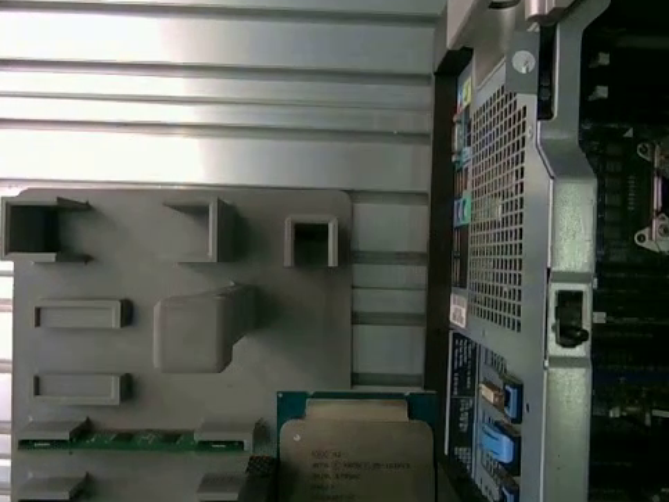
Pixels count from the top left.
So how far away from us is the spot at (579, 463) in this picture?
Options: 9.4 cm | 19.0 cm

19.0 cm

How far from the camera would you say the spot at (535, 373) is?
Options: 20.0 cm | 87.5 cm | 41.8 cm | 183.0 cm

20.0 cm

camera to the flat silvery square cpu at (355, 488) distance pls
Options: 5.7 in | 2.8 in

5.7 in

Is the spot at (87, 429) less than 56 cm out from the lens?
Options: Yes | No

Yes

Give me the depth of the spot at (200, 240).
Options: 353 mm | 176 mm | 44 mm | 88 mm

353 mm

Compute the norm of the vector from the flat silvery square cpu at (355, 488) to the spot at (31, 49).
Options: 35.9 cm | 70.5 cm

35.9 cm

